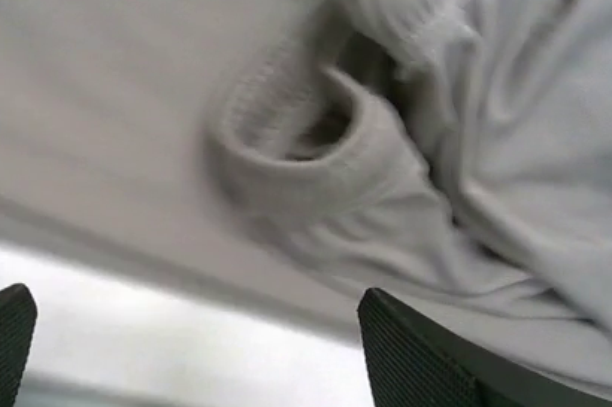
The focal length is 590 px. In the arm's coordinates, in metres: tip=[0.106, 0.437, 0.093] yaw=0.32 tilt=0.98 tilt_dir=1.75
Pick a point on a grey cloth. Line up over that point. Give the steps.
Grey cloth: at (2, 52)
Spot straight below the gripper: (159, 295)
Error right in the image ≈ -0.062 m
Error up in the image ≈ 0.091 m
Image right, in the arm's axes = (cos(yaw), sin(yaw)) = (cos(0.32), sin(0.32)) = (0.949, 0.315)
Image up, in the arm's axes = (-sin(yaw), cos(yaw)) = (-0.315, 0.949)
Move = error right × image right + error up × image up = -0.062 × (0.949, 0.315) + 0.091 × (-0.315, 0.949) = (-0.088, 0.067) m
Target = tip + move = (0.106, 0.437) + (-0.088, 0.067) = (0.018, 0.504) m
Distance to move = √((-0.088)² + 0.067²) = 0.111 m
Lined up before the move (within 0.02 m)? 0.111 ≥ 0.02, so no
